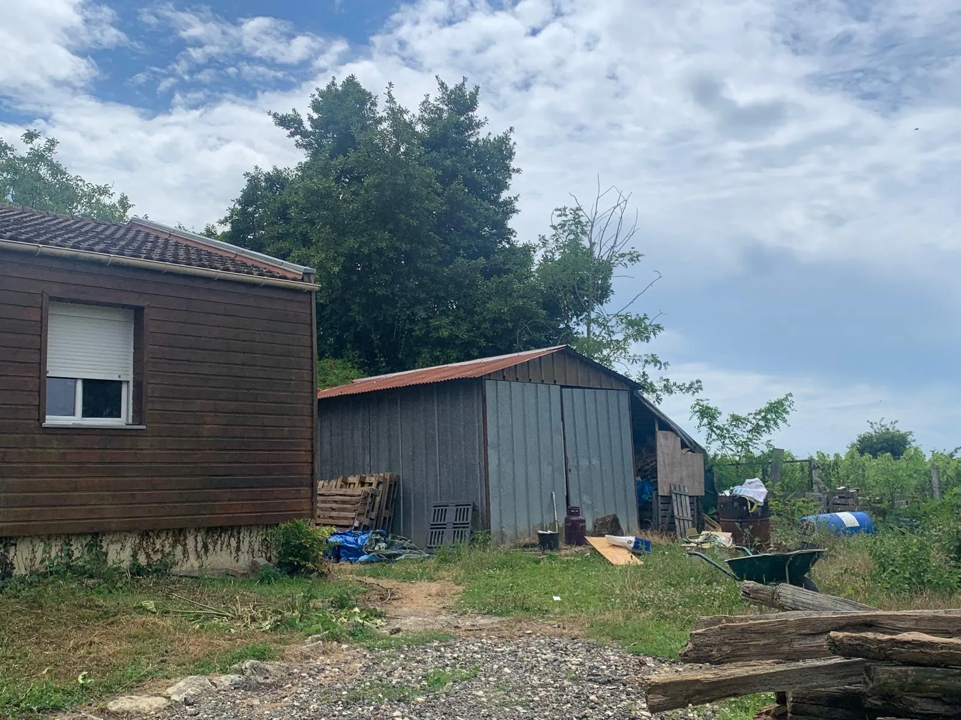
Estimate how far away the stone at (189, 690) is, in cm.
658.6
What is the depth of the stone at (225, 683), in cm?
682.0
